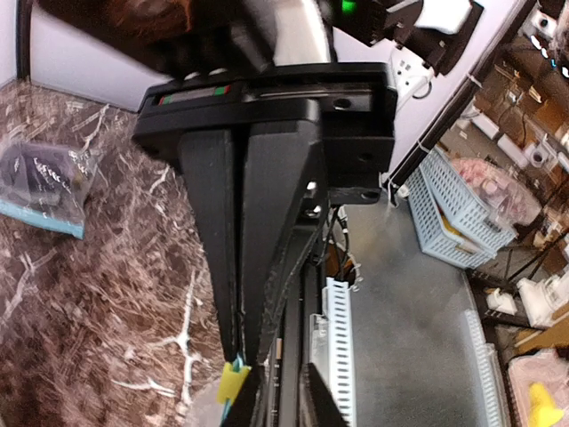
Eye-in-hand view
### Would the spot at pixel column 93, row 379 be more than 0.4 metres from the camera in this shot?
nope

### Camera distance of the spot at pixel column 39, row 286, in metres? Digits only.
0.291

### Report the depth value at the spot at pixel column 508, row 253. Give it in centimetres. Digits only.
230.8

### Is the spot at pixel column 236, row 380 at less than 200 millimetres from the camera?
yep

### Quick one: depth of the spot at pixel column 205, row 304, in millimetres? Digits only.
377

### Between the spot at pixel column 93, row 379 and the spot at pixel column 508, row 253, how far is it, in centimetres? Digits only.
315.8

